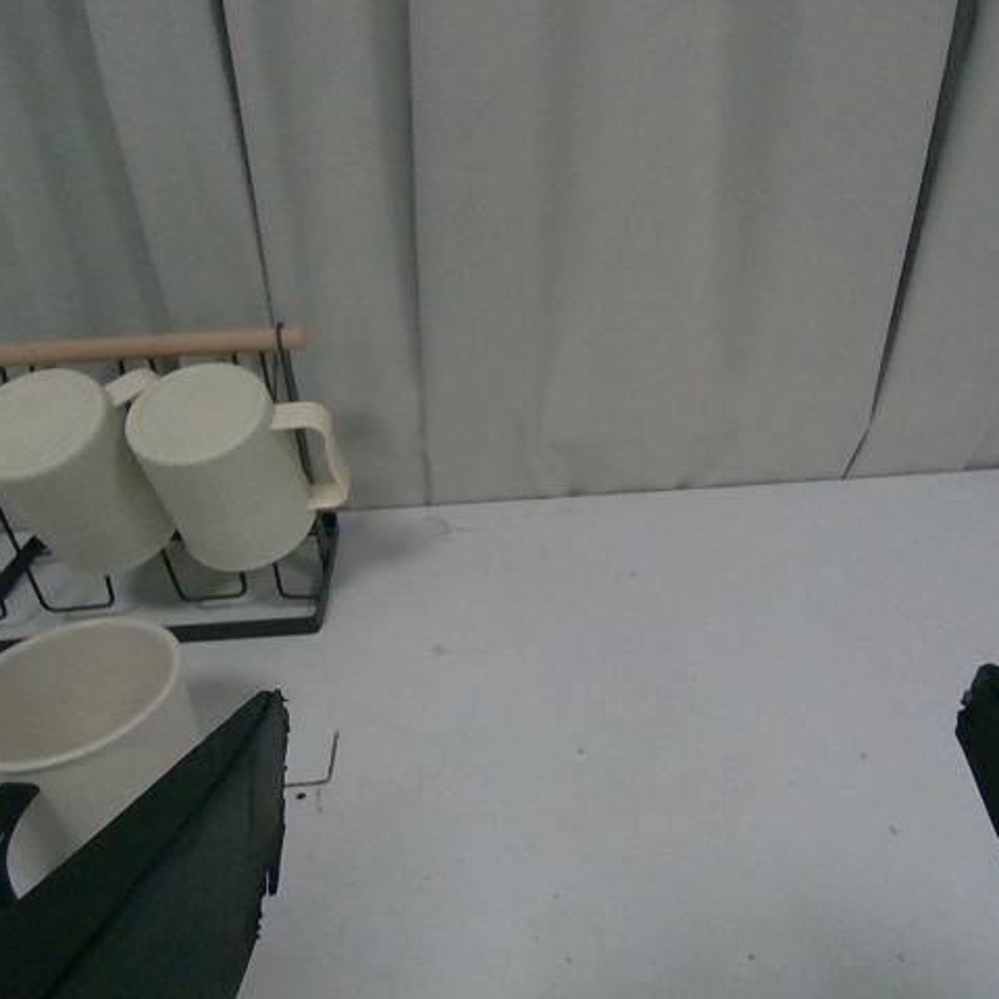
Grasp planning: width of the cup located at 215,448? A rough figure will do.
Roughly 10 centimetres

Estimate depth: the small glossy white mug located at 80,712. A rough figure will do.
Roughly 40 centimetres

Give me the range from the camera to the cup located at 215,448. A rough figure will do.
Roughly 42 centimetres

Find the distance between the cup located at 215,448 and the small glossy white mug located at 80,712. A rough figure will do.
Roughly 15 centimetres

